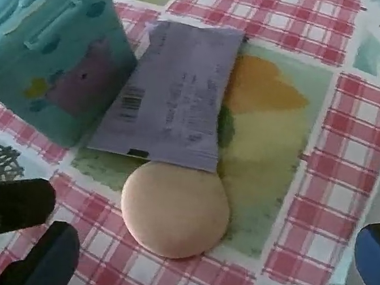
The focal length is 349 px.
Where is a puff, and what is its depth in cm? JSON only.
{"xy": [175, 212], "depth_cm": 15.2}
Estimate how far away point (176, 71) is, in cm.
18.1
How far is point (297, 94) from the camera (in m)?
0.191
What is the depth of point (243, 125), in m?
0.185
